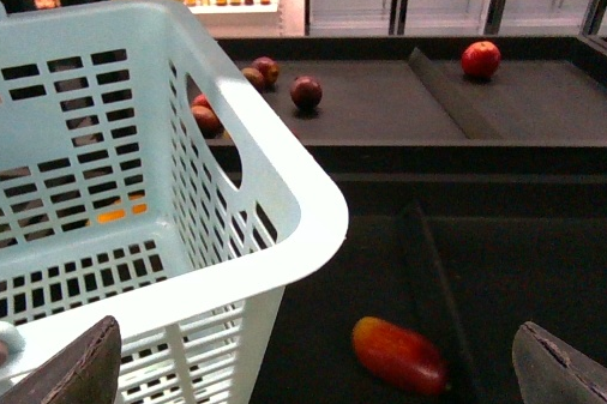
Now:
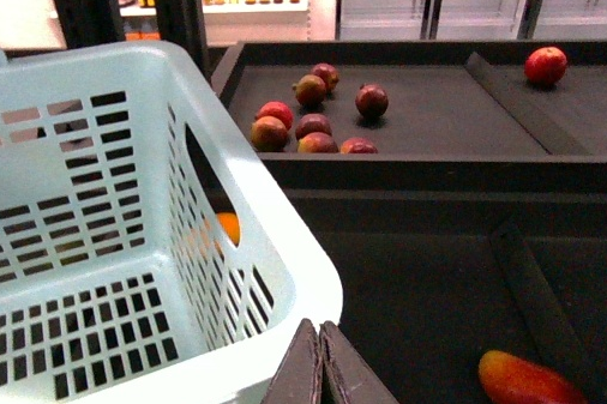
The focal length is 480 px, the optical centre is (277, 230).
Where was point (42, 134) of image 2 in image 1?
[42, 92]
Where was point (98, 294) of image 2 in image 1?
[100, 260]
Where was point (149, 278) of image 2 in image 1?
[151, 245]
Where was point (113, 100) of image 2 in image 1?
[114, 57]
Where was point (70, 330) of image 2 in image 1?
[71, 294]
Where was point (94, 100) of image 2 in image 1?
[94, 57]
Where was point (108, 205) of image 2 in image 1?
[109, 169]
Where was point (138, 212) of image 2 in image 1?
[140, 177]
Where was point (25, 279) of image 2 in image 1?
[26, 245]
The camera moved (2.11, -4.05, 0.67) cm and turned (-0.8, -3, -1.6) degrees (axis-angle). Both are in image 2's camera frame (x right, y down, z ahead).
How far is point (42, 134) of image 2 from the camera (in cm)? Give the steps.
In image 1: (42, 92)
Lens distortion: small
Corrected for the turn = (42, 92) rotated by (0.8, 3, 1.6) degrees = (75, 82)
Parallax in y = 82 - 134 = -52 px
Pixels from centre = 82 - 230 = -148 px
Depth = (focal length * move down - pixels from centre * move ahead) / parallax = (480 * (-4.05) - (-148) * 0.67) / (-52) = (-1944 - (-99.16)) / (-52) = -1844.84 / (-52) = 35.5 cm
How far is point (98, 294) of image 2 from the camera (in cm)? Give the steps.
In image 1: (100, 260)
Lens distortion: small
Corrected for the turn = (100, 260) rotated by (0.8, 3, 1.6) degrees = (127, 248)
Parallax in y = 248 - 294 = -46 px
Pixels from centre = 248 - 230 = 18 px
Depth = (focal length * move down - pixels from centre * move ahead) / parallax = (480 * (-4.05) - 18 * 0.67) / (-46) = (-1944 - 12.06) / (-46) = -1956.06 / (-46) = 42.5 cm
